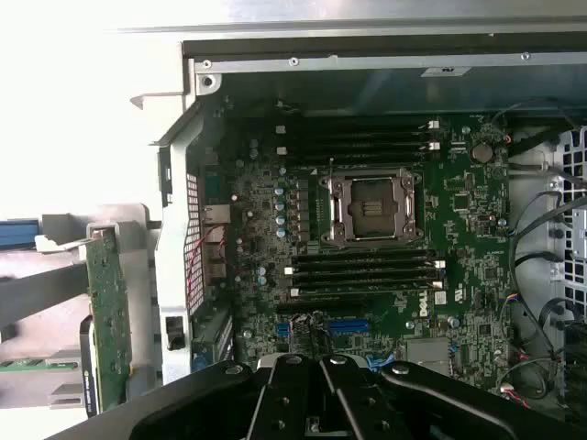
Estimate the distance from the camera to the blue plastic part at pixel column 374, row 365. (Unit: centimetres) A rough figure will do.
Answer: Measured from the camera, the blue plastic part at pixel column 374, row 365 is 36 centimeters away.
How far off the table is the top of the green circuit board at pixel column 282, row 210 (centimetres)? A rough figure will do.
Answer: Measured up from the table, the highest point of the green circuit board at pixel column 282, row 210 is at 2 centimeters.
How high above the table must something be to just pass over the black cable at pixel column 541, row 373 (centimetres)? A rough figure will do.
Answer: Measured up from the table, the highest point of the black cable at pixel column 541, row 373 is at 2 centimeters.
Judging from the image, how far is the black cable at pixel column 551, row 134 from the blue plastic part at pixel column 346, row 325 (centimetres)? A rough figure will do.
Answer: Measured in 3D, the distance from the black cable at pixel column 551, row 134 to the blue plastic part at pixel column 346, row 325 is 29 centimeters.
